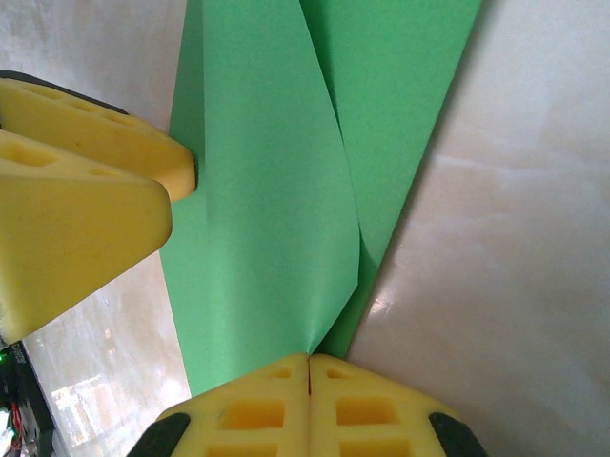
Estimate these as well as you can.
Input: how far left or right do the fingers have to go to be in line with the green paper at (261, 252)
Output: It comes to 1.2 cm left.
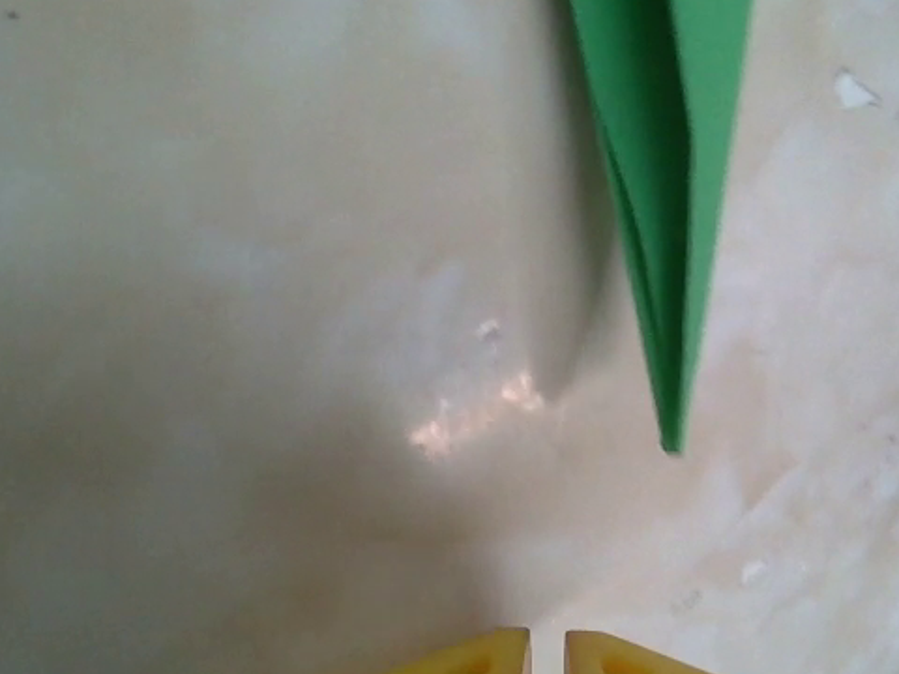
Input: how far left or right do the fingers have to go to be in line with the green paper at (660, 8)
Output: It comes to 1.1 cm right.
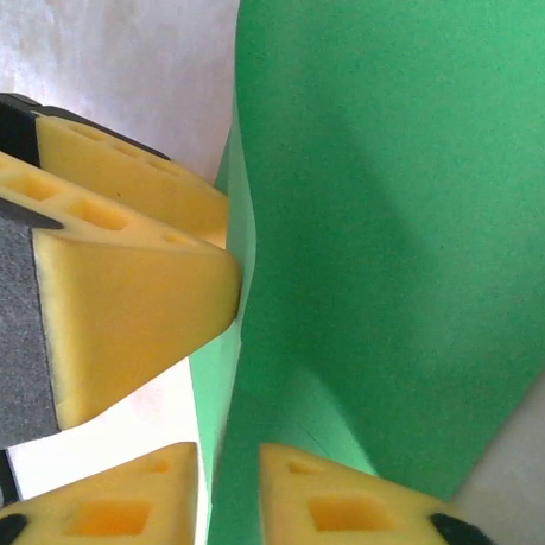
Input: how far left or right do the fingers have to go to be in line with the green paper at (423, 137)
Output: It comes to 3.6 cm right.
